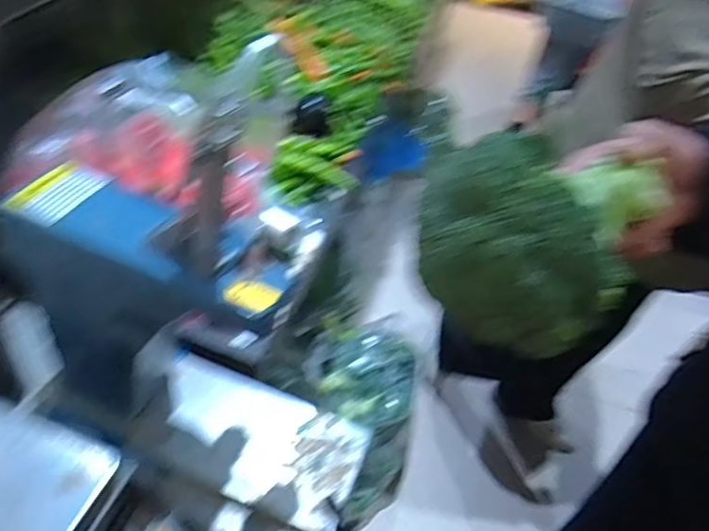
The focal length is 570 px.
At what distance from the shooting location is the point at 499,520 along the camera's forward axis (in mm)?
1625

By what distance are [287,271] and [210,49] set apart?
27.90 inches

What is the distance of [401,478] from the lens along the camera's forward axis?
1.64 metres

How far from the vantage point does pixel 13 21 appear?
39.98 inches

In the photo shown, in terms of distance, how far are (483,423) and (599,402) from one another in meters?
0.34

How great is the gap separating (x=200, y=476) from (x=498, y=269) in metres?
0.49

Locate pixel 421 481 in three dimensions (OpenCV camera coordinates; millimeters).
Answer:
(190, 617, 1655)

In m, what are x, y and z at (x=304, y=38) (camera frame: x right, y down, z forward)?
(-0.122, -0.548, 1.374)

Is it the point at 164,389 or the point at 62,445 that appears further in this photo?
the point at 164,389

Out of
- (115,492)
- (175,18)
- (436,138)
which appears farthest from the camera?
(436,138)

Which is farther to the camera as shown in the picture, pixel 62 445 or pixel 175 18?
pixel 175 18

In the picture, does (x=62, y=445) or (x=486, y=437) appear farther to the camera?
(x=486, y=437)

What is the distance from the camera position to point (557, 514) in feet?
5.44

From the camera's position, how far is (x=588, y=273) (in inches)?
13.68

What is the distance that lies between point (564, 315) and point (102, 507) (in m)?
0.40

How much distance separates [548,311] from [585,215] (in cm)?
5.9

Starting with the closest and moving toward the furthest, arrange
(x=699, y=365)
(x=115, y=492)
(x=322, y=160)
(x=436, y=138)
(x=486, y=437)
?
(x=115, y=492), (x=699, y=365), (x=322, y=160), (x=486, y=437), (x=436, y=138)

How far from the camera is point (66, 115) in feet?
2.82

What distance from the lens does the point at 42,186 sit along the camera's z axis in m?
0.54

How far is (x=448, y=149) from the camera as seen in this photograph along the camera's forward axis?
284.7cm

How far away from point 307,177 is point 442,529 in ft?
3.46

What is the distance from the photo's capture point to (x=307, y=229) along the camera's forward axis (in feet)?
3.38

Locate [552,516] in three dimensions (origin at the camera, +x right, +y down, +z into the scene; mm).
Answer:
(555, 707, 1658)
